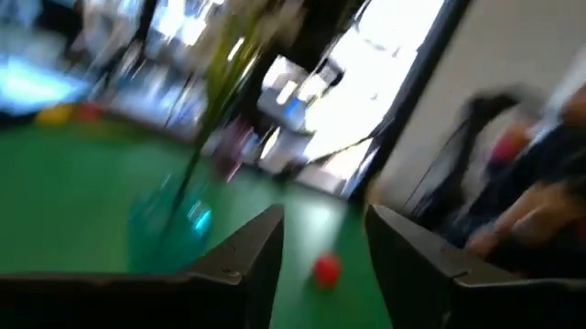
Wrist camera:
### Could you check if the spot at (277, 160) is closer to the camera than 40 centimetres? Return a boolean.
false

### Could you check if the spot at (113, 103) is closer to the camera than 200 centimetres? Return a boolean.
true

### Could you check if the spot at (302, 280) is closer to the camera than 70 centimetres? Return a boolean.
true

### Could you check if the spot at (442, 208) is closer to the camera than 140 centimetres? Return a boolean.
true

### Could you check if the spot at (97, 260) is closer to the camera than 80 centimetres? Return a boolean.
true

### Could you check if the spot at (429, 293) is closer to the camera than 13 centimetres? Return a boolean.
true

